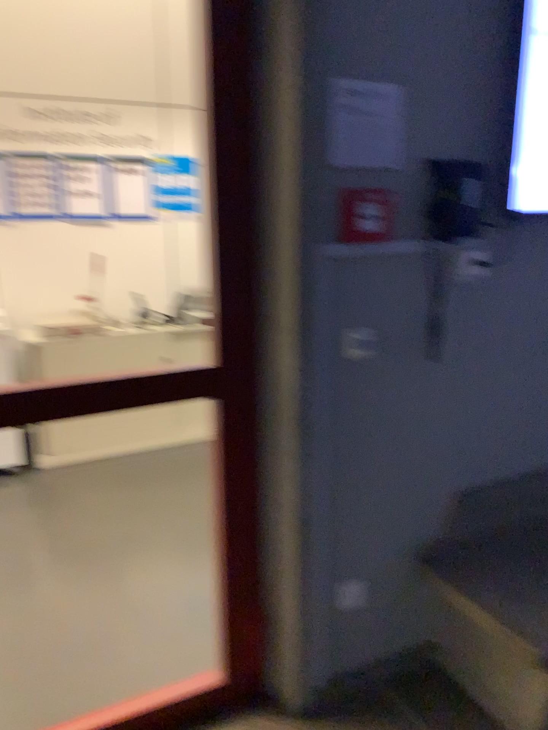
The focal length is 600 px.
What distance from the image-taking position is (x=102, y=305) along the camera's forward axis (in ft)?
13.4

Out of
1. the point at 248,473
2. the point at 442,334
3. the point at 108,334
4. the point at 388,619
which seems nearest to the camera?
the point at 248,473

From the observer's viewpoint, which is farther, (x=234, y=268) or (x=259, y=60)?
(x=234, y=268)

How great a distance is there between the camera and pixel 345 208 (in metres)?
1.61

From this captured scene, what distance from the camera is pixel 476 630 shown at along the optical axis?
5.49 feet

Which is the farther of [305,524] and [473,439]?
[473,439]

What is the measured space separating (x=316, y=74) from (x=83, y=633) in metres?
1.98

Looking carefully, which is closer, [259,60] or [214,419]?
[259,60]

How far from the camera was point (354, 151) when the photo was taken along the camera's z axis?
1584 mm

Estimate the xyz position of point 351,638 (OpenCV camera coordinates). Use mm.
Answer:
(258, 931, 1997)

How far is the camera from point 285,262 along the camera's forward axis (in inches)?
59.9

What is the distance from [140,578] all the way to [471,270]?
5.77ft

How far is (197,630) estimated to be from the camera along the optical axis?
216 centimetres

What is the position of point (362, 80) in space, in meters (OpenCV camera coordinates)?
(0.23, -0.71, 1.55)

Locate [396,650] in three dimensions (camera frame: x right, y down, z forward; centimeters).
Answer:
(43, 101, 208)

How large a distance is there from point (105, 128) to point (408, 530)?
3.13m

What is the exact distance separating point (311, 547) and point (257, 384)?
0.55 m

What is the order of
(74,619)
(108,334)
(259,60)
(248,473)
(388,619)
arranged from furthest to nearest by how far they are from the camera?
(108,334), (74,619), (388,619), (248,473), (259,60)

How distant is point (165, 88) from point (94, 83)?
1.49ft

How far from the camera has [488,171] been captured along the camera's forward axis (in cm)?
179

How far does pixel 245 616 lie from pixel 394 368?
889mm

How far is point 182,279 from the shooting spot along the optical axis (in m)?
4.30

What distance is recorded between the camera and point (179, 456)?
3643 mm
